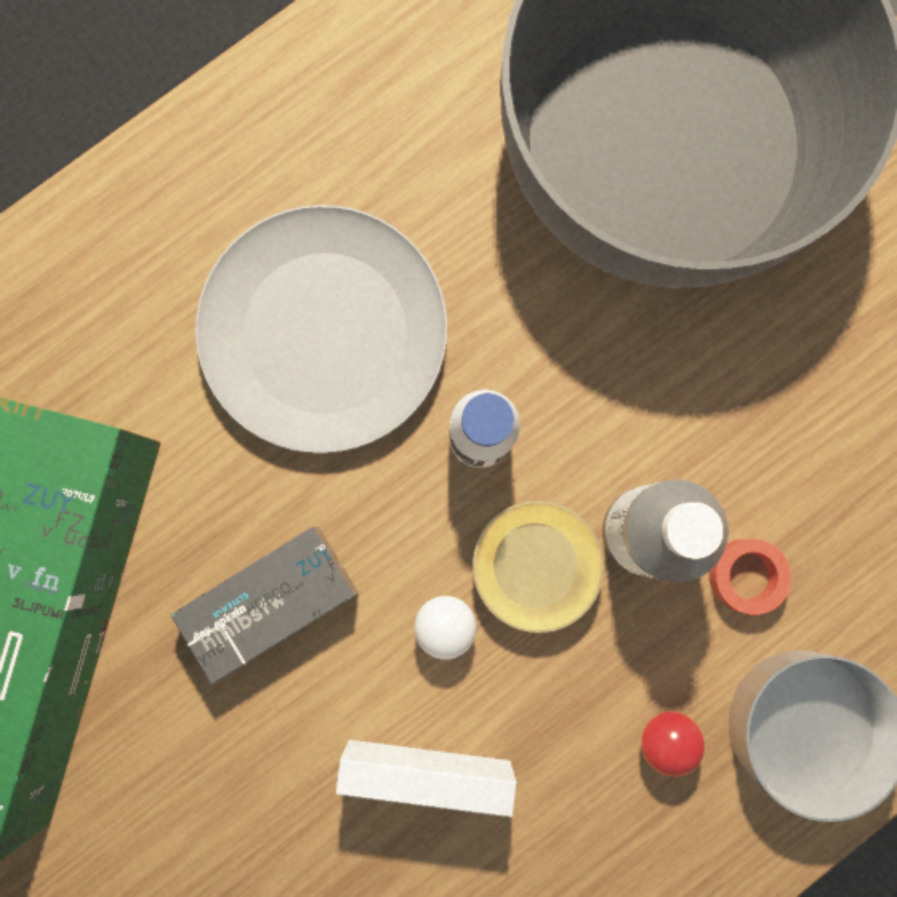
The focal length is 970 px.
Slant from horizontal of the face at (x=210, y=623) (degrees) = 0
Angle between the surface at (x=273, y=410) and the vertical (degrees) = 63
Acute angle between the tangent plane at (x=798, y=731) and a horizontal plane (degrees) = 0
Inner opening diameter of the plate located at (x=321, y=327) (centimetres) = 16.4
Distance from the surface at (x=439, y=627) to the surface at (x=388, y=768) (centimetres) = 8.9
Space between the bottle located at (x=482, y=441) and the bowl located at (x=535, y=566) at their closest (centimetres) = 3.0
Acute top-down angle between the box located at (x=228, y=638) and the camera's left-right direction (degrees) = 32
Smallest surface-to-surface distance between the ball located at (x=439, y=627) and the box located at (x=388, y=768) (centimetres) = 6.2
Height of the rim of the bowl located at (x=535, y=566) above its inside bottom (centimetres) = 1.9
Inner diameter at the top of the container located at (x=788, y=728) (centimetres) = 9.7
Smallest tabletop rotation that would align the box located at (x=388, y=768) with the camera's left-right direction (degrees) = 7
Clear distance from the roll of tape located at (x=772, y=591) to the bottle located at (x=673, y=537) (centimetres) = 1.8
